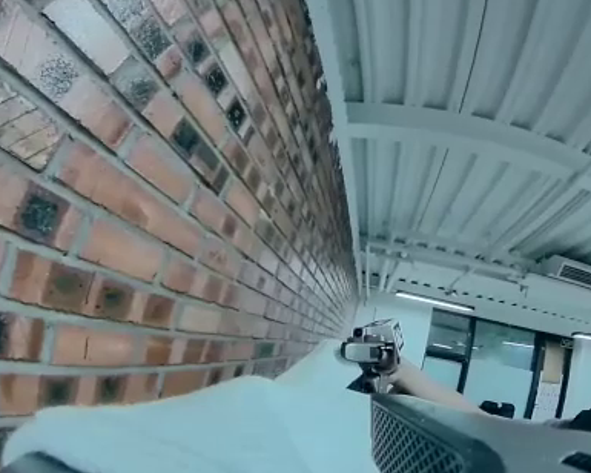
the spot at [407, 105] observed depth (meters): 1.2
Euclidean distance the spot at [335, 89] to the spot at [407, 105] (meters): 0.6
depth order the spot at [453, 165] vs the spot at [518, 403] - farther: spot at [518, 403]
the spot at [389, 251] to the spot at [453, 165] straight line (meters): 1.2
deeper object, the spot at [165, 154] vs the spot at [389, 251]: spot at [389, 251]
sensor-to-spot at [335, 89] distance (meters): 0.9
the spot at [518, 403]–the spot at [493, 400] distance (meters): 0.6
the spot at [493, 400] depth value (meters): 2.8
